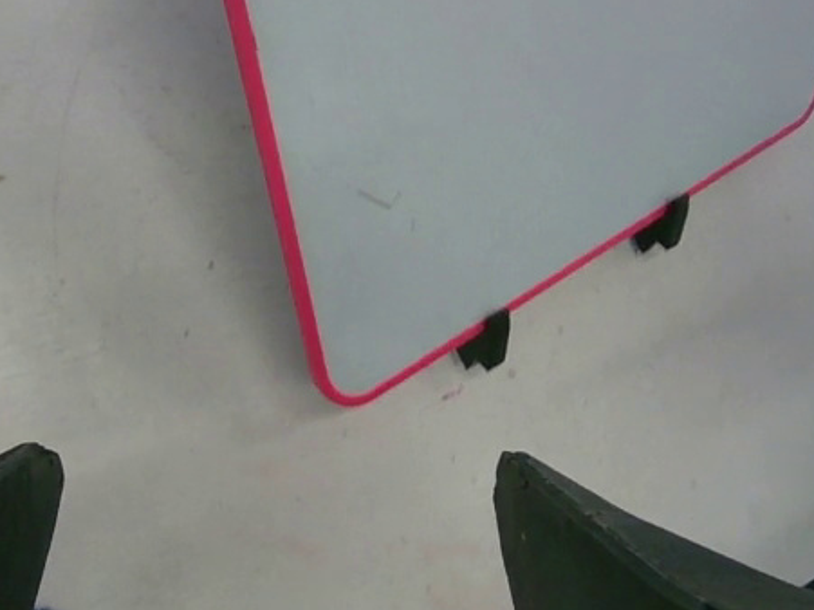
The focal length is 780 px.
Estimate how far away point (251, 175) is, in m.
0.37
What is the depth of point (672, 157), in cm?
42.8
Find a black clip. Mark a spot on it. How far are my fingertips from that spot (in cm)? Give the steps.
Where the fingertips would meet: at (272, 467), depth ≈ 14.9 cm
Black clip: at (661, 233), depth ≈ 44.6 cm
Forward = object depth − fingertip depth = 44.6 − 14.9 = 29.7 cm
Right of the fingertips ≈ 21.3 cm
Down from the fingertips ≈ -10.0 cm
Straight-line distance = √(forward² + right² + down²) = √(29.7² + 21.3² + (-10.0)²) = 37.9 cm
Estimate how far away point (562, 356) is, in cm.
43.6
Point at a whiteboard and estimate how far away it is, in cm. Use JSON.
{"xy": [513, 83], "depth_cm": 32.5}
